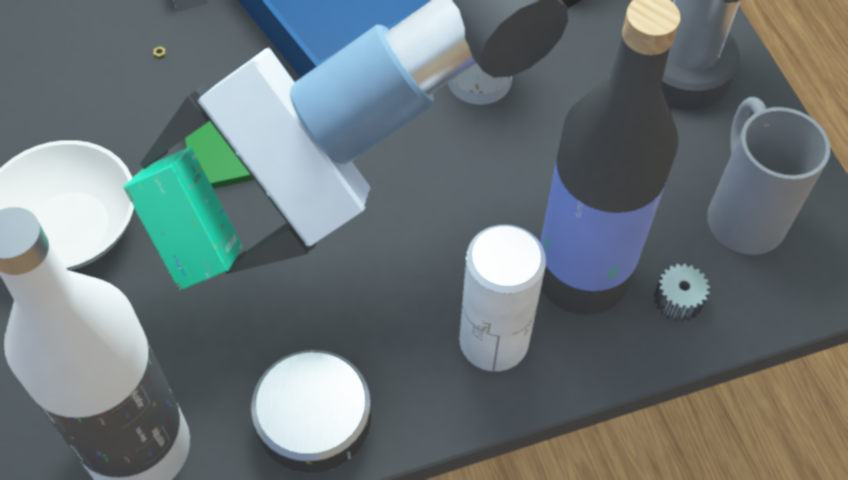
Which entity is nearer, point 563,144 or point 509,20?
point 509,20

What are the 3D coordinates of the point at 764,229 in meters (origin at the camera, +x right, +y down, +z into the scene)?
(0.266, -0.008, 0.863)

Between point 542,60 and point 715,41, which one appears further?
point 542,60

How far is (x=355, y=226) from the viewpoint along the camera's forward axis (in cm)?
90.7

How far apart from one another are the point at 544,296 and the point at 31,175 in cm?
42.9

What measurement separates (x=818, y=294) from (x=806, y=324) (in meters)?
0.030

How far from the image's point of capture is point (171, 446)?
0.765m

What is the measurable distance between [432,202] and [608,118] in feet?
0.855

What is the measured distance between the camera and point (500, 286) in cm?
72.8

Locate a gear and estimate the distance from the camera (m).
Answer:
[681, 292], 0.851 m

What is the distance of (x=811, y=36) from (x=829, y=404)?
749mm

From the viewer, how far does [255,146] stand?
28.86 inches

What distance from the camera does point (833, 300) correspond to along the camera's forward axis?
0.876 metres

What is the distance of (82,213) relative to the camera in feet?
2.972

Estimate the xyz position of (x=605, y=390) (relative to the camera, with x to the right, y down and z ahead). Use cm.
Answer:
(13.7, 11.4, 83.5)

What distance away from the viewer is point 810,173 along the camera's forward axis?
2.642 ft

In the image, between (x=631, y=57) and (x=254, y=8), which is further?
(x=254, y=8)

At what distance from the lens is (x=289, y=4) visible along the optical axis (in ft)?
3.366
